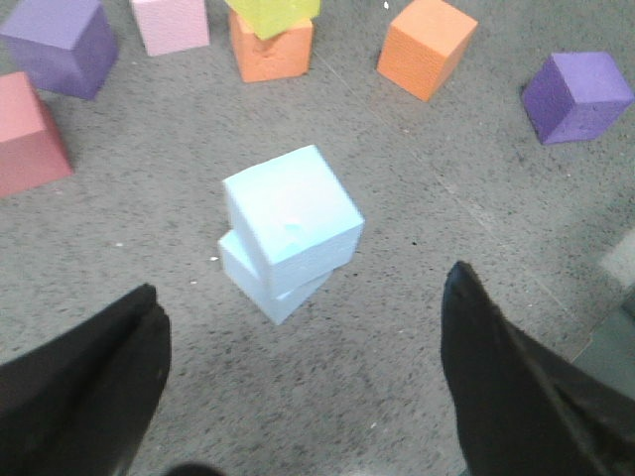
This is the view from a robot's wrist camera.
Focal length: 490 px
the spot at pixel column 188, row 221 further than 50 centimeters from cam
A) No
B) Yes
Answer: A) No
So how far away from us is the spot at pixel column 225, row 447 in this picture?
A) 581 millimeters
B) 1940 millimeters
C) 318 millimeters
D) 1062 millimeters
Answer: C) 318 millimeters
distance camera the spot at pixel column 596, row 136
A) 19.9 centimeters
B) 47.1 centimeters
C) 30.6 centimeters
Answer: B) 47.1 centimeters
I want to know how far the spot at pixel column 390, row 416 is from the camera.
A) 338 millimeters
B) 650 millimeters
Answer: A) 338 millimeters
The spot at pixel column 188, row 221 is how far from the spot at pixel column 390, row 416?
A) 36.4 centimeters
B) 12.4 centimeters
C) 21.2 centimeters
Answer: C) 21.2 centimeters
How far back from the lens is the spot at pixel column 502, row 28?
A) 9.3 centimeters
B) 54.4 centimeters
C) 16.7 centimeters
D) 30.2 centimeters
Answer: B) 54.4 centimeters
